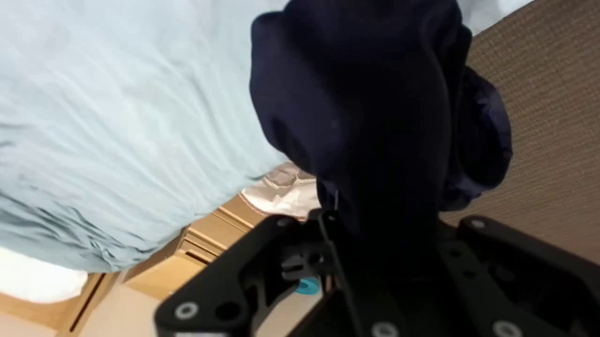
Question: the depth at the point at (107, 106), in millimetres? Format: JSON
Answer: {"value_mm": 581}

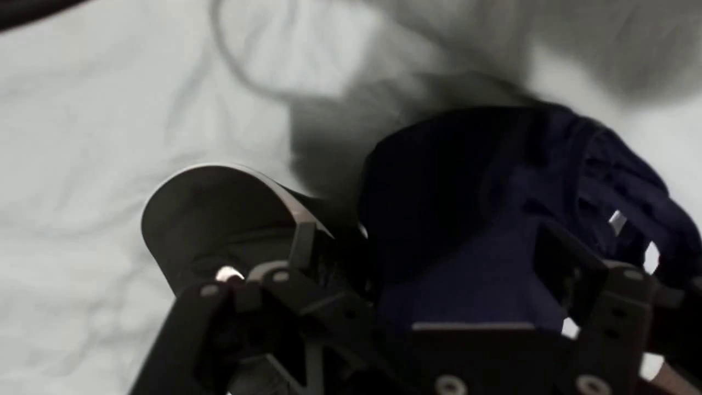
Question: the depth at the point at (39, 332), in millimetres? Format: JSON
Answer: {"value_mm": 324}

